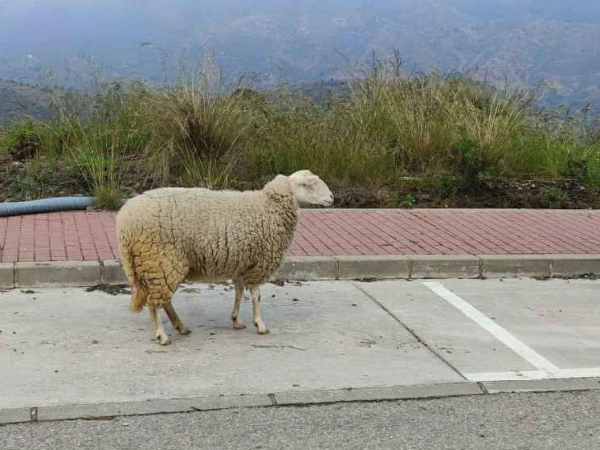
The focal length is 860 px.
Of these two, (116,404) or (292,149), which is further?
(292,149)

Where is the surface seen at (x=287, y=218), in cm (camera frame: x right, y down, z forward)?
(-9, -4, 615)

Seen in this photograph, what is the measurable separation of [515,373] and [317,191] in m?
1.85

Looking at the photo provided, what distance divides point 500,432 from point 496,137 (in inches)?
337

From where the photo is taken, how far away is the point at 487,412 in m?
4.90

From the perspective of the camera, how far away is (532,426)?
4740 millimetres

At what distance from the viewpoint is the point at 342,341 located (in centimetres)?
608

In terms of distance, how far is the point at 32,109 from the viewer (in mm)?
13418

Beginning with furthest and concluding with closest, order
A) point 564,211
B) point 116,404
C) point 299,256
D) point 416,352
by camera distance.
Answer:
point 564,211
point 299,256
point 416,352
point 116,404

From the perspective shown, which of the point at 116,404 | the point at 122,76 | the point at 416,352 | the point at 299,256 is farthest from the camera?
the point at 122,76

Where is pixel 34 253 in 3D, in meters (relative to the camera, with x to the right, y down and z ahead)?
(-2.34, 0.25, 7.60)

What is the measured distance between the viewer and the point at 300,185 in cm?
618

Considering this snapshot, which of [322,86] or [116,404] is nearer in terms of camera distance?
[116,404]

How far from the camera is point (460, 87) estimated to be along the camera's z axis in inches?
602

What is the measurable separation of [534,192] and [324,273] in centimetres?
508

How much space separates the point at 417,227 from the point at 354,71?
590cm

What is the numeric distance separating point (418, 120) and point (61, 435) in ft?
31.4

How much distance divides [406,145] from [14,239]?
21.0 feet

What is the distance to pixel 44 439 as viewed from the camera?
431 centimetres

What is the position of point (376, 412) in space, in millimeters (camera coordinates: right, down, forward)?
(430, 1056, 4853)

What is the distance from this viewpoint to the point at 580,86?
2463 inches

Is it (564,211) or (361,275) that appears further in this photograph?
(564,211)

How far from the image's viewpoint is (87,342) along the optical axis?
5.82 meters
